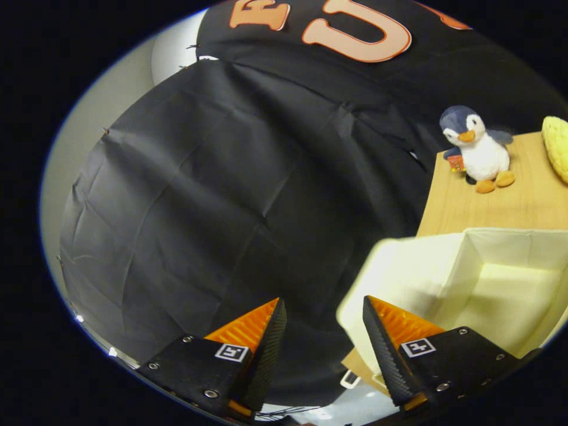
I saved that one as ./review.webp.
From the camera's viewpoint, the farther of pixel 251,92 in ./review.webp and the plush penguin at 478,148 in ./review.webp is pixel 251,92 in ./review.webp.
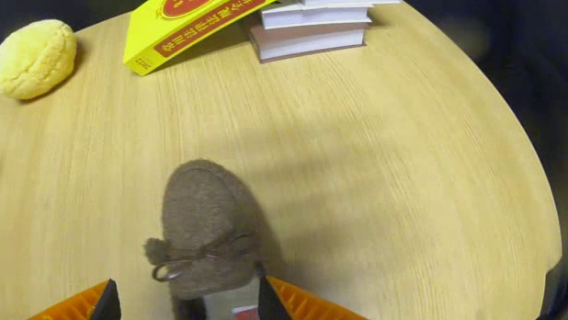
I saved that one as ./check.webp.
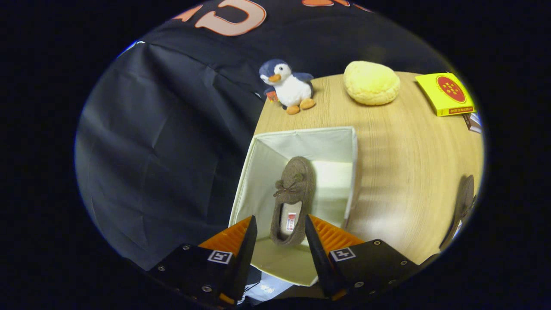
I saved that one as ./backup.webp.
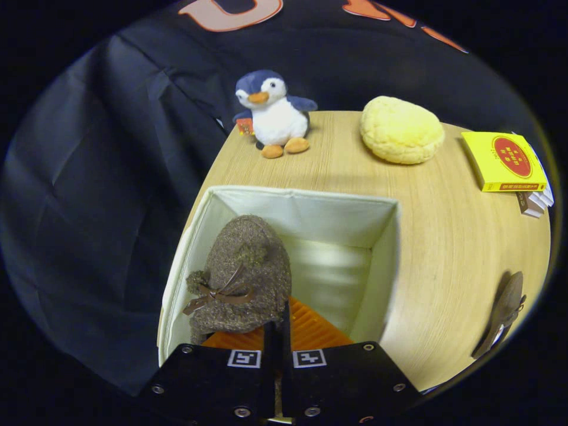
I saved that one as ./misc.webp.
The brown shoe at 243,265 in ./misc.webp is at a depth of 0.120 metres.
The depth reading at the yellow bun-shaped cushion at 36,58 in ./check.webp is 0.322 metres.
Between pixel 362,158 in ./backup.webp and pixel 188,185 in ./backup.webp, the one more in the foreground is pixel 362,158 in ./backup.webp.
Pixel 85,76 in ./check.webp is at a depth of 0.398 metres.
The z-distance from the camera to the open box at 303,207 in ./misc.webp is 0.188 metres.
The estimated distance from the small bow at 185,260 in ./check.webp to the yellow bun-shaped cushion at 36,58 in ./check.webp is 0.424 metres.
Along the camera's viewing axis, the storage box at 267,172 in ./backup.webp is 0.299 metres out.
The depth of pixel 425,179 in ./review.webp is 0.752 metres.
